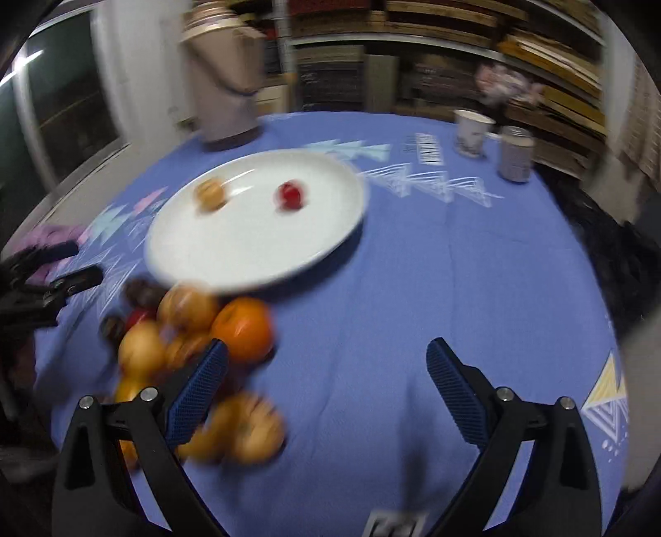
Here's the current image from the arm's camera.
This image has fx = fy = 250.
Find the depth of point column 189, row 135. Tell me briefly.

The depth is 132.9 cm.

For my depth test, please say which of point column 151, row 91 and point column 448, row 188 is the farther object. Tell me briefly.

That would be point column 151, row 91.

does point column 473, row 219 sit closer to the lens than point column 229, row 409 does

nope

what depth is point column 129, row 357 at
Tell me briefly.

It's about 13.6 cm away.

